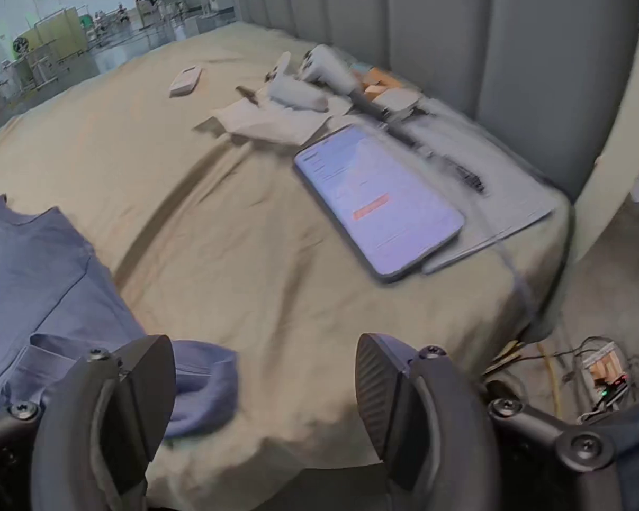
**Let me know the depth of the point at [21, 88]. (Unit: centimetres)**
309.8

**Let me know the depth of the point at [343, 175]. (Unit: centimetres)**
27.3

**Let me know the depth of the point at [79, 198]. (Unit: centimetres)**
28.3

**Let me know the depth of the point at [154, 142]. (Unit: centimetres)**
34.4

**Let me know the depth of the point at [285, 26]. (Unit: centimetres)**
56.7

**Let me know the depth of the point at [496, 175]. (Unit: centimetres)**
26.4

